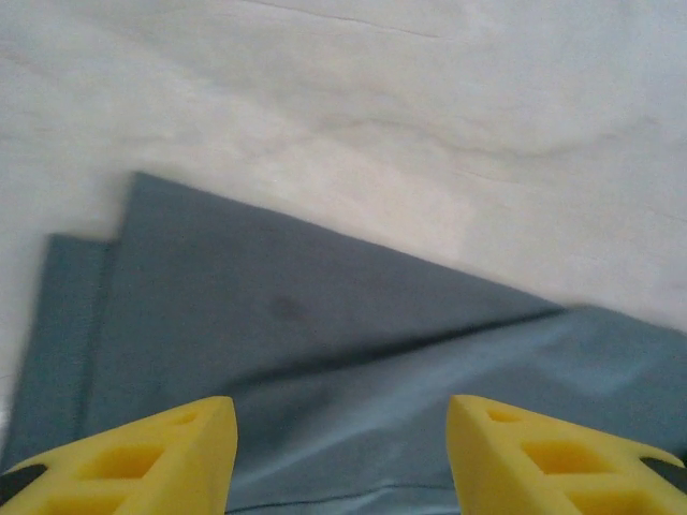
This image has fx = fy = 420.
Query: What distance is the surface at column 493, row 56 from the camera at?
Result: 22.5 cm
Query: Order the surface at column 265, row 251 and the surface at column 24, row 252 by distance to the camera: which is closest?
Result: The surface at column 24, row 252
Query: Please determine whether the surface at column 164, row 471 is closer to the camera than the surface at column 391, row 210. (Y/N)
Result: Y
